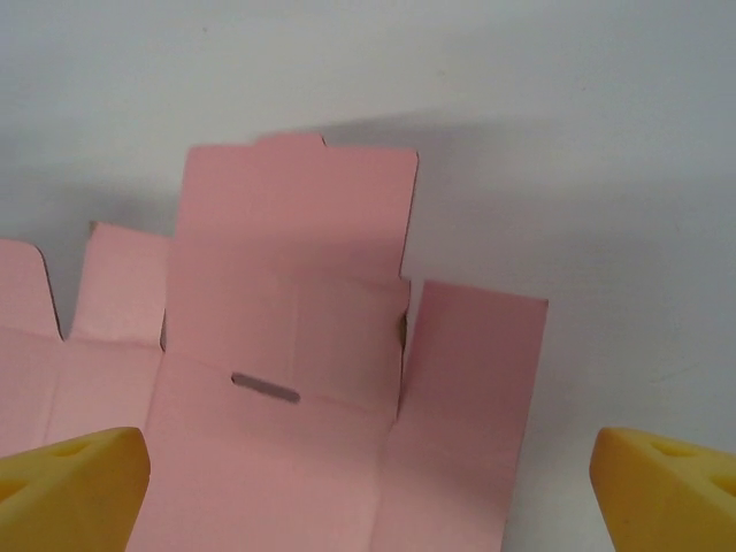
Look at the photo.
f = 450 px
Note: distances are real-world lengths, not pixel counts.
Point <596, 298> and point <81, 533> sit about 16 centimetres from each other.
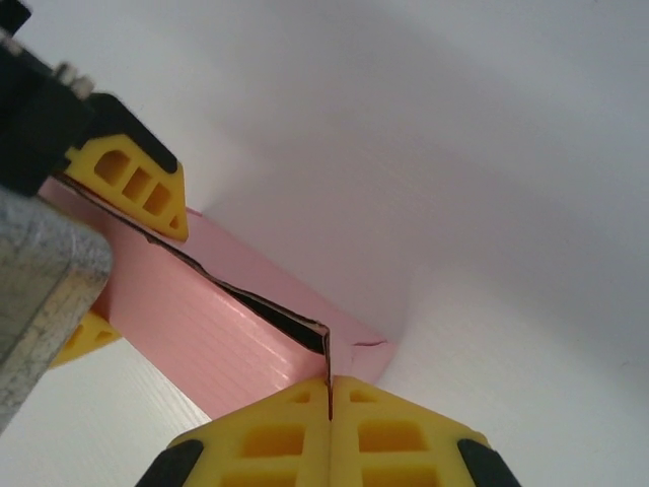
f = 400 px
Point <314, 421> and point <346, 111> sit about 22 centimetres from each other.
